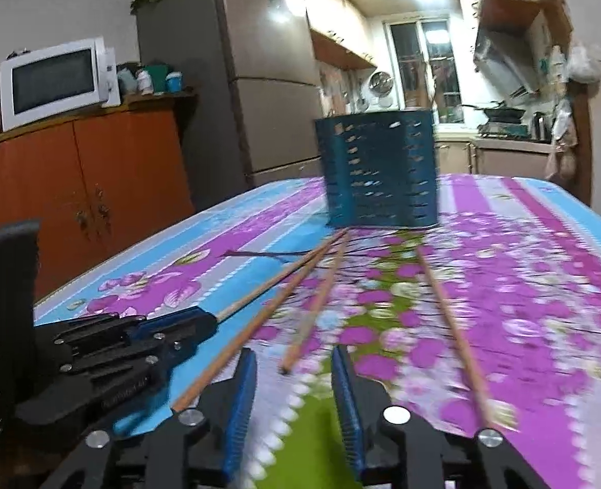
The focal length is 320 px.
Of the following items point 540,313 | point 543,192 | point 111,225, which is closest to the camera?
point 540,313

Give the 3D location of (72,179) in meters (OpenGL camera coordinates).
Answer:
(-0.655, 0.212, -0.727)

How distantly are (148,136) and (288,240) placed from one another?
33.58 inches

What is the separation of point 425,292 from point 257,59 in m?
1.107

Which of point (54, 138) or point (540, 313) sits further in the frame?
point (54, 138)

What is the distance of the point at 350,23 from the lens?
2442 mm

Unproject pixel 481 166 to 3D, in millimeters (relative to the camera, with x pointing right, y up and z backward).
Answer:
(990, 456, -1488)

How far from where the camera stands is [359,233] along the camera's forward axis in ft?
1.204

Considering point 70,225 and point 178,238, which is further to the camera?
point 70,225

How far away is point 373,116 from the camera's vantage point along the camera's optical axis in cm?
32.1

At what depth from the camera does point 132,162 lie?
90.9 cm

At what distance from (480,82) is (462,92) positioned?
10.63 inches

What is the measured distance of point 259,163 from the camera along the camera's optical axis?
3.524ft

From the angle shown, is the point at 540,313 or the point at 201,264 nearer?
the point at 540,313

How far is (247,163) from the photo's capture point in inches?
41.71

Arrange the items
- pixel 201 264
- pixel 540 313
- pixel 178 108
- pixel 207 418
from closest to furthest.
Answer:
pixel 207 418 → pixel 540 313 → pixel 201 264 → pixel 178 108

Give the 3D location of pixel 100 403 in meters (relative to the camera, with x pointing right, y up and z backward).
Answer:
(-0.092, -0.069, -0.108)

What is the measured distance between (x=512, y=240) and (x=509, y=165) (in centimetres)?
147.6

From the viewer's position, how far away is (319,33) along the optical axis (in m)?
1.913

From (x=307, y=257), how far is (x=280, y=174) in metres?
0.906

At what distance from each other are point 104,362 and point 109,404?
0.028 meters

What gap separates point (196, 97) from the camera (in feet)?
3.557

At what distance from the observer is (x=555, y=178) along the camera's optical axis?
118.0 cm
